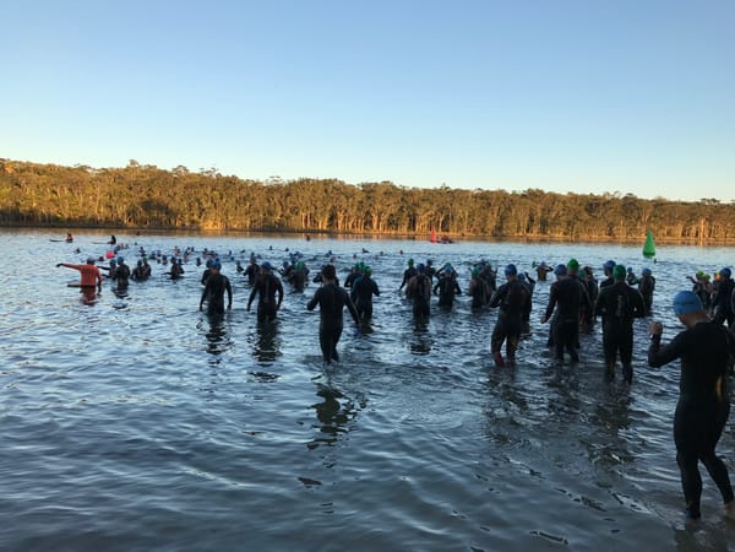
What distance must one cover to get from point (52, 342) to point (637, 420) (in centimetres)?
1152

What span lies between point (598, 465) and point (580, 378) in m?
3.91

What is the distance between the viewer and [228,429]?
701cm

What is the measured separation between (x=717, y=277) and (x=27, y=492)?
15.8m

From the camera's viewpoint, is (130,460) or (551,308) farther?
(551,308)

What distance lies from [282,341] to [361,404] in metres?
4.89

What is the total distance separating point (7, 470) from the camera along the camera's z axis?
5.75 metres

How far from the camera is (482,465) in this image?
19.7 ft

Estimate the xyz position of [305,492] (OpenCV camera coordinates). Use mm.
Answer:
(-607, 2120, 5359)

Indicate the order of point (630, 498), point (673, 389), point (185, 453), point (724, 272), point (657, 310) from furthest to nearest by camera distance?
point (657, 310), point (724, 272), point (673, 389), point (185, 453), point (630, 498)

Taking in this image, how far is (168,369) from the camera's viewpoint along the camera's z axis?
10016mm

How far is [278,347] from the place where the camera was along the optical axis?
1195 cm

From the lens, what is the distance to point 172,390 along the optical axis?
8.73m

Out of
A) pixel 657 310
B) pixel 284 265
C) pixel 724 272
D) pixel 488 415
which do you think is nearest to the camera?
pixel 488 415

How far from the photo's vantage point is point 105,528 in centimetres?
467

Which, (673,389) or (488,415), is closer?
(488,415)

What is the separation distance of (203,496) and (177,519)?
17.2 inches

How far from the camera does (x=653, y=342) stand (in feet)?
15.8

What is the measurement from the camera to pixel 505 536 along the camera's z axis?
461 centimetres

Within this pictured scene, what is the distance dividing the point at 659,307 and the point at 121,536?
21287mm

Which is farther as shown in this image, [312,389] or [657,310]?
[657,310]

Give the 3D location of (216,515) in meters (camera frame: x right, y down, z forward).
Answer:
(-1.35, 2.14, 4.88)

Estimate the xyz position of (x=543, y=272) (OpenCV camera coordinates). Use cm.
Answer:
(946, -16, 2941)
